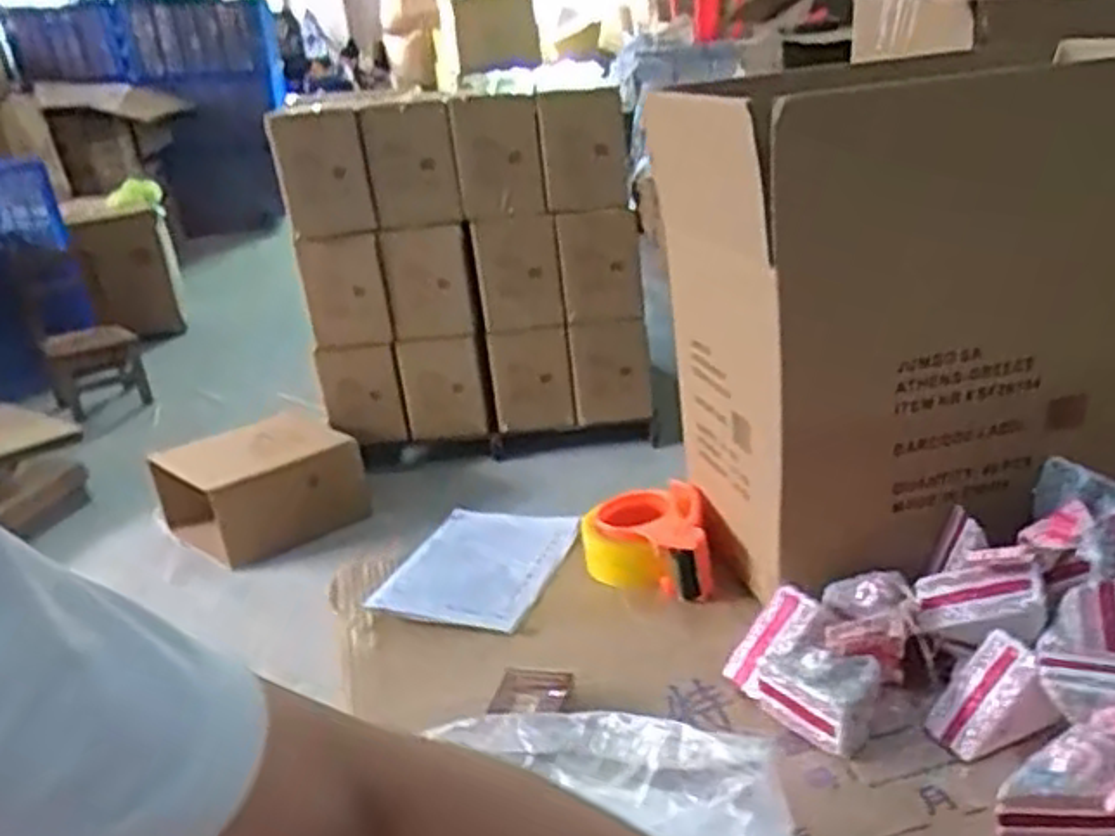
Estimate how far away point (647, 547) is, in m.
0.943
